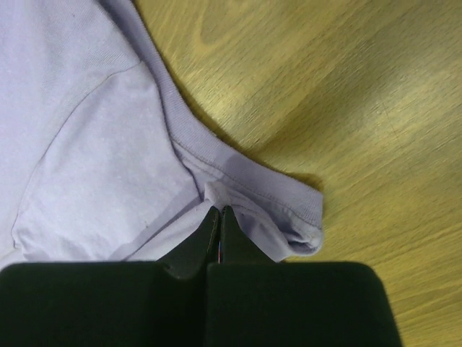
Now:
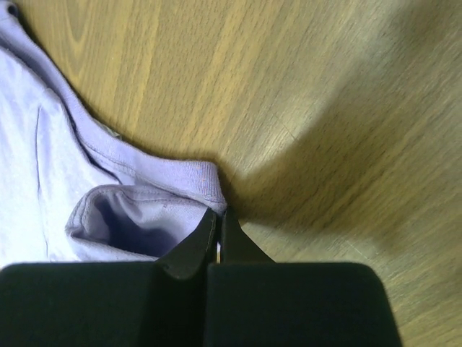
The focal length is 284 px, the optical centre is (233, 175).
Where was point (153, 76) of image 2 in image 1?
[300, 110]
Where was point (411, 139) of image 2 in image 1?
out of view
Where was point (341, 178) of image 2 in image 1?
[439, 222]
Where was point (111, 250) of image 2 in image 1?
hidden
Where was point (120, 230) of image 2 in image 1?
hidden
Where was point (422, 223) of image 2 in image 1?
out of view
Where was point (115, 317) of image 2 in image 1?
on the gripper
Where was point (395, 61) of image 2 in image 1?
out of view
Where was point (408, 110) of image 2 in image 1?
out of view
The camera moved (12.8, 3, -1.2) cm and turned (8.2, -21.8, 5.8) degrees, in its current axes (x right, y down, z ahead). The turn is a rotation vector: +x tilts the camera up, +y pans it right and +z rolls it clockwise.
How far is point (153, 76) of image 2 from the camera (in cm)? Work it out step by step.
Match in image 1: (300, 110)
Lens distortion: small
Without the rotation = (300, 110) rotated by (-8.2, 21.8, -5.8) degrees = (422, 131)
Shift in x = 422 - 153 = 269 px
Pixels from centre = 422 - 233 = 189 px
Depth = (focal length × move right - pixels from centre × move ahead) / shift = (284 × 12.8 - 189 × (-1.2)) / 269 = (3635.2 - (-226.8)) / 269 = 3862 / 269 = 14.4 cm
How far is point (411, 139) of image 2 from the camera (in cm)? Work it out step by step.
Match in image 1: out of view, so can't triangulate
Depth by eye ≈ 9.4 cm
